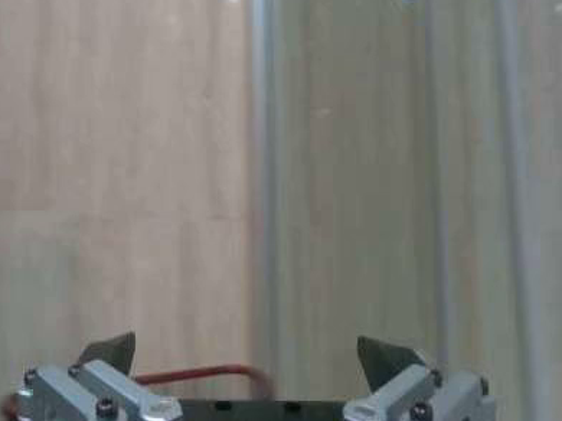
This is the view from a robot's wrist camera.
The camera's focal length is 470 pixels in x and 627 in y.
the surface at column 378, row 139 further than 0.5 m from cam
=> yes
Estimate the distance between the camera and the surface at column 543, row 379. Answer in a sentence.
=> It's roughly 1.243 m from the lens.
Please identify which of the surface at column 149, row 342 and the surface at column 12, row 297 is nearest the camera. Tell me briefly.
=> The surface at column 12, row 297, I think.
